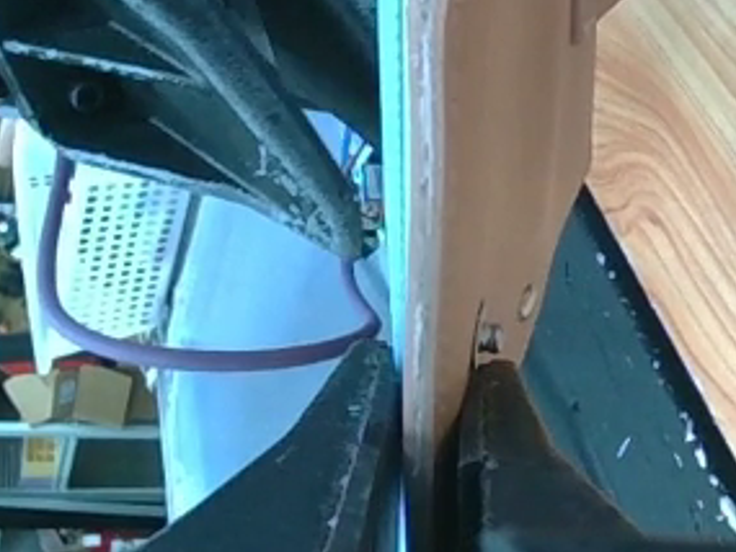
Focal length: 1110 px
Between the point at column 460, row 225 and the point at column 264, row 272, the one lying at greater depth is the point at column 264, row 272.
Of the point at column 148, row 55 and the point at column 517, row 388, the one with the larger depth is the point at column 148, row 55.
The vector from the point at column 515, row 73 to the point at column 148, row 55 has a length of four inches.
The point at column 360, row 535 is at a depth of four inches.
The camera is separated from the point at column 605, row 70 by fourteen inches.
The point at column 515, row 73 appears at a camera distance of five inches.
